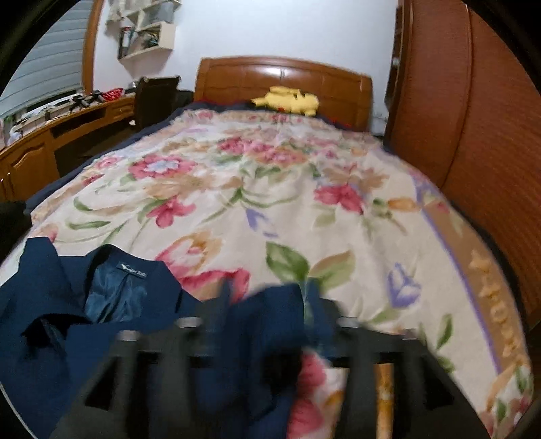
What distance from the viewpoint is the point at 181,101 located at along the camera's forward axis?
1.37m

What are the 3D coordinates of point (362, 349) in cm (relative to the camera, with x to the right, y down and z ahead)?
(2.9, 4.1, 5.6)

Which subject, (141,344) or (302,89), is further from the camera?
(302,89)

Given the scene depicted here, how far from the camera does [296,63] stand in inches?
49.59

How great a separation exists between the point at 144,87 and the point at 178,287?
1267 mm

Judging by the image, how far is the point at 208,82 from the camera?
1.36 meters

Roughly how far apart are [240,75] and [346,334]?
1731 mm

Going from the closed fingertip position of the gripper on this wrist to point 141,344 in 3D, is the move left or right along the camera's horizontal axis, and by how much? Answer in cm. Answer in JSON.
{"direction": "left", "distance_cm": 4.7}

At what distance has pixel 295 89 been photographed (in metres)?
1.34

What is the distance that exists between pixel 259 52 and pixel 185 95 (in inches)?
26.25

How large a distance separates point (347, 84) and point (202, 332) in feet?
5.75

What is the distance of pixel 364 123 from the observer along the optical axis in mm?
1437

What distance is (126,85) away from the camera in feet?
4.47

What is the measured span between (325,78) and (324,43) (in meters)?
0.33

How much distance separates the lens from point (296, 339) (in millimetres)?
85

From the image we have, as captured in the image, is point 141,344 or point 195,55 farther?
point 195,55

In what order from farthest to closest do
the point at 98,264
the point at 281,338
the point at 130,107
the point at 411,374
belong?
the point at 130,107 > the point at 98,264 > the point at 281,338 > the point at 411,374

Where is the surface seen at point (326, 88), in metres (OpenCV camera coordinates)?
(0.390, -1.002, 1.335)

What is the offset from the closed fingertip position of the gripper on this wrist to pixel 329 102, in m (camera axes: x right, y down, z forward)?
(0.414, -0.933, 1.250)

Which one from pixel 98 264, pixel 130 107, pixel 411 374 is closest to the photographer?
pixel 411 374

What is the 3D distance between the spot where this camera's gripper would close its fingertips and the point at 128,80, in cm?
231.1

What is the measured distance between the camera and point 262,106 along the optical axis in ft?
4.18

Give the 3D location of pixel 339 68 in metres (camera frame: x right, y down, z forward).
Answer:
(0.497, -1.167, 1.252)

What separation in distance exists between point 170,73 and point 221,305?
6.631 feet

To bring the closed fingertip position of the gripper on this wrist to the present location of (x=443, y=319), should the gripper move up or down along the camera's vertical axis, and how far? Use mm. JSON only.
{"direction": "down", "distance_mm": 110}

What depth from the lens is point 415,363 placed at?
47 mm

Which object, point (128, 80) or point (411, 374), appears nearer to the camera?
point (411, 374)
